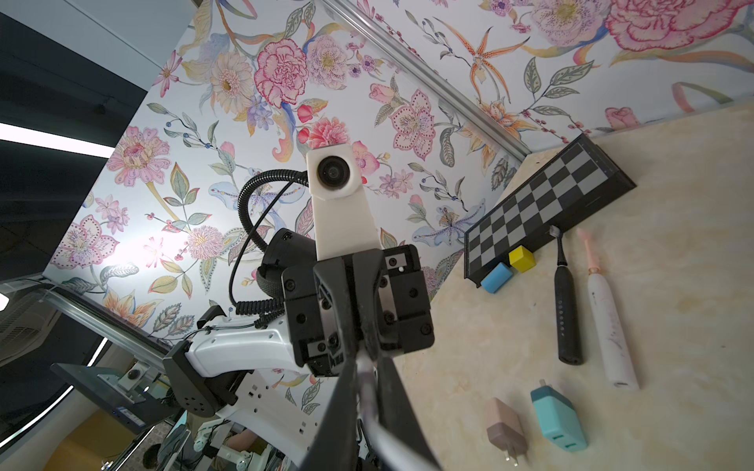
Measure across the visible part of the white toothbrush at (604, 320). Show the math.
True size ~ 20.9 cm
Edges: (579, 229), (624, 387)
Apparent size = sqrt((624 - 579)**2 + (387 - 229)**2) = 164 px
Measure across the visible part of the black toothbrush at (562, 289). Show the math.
True size ~ 21.1 cm
Edges: (555, 225), (571, 365)
Apparent size = sqrt((571 - 555)**2 + (365 - 225)**2) = 141 px
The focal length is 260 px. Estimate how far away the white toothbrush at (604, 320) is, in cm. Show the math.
Depth = focal length * true size / apparent size = 260 * 20.9 / 164 = 33.1 cm
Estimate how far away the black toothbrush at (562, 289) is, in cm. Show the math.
Depth = focal length * true size / apparent size = 260 * 21.1 / 141 = 38.9 cm
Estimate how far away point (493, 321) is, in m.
0.489
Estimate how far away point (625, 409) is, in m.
0.268
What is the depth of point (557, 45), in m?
0.443
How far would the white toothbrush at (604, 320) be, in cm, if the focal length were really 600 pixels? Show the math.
Depth = focal length * true size / apparent size = 600 * 20.9 / 164 = 76.5 cm
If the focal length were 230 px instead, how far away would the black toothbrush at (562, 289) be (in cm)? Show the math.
Depth = focal length * true size / apparent size = 230 * 21.1 / 141 = 34.4 cm
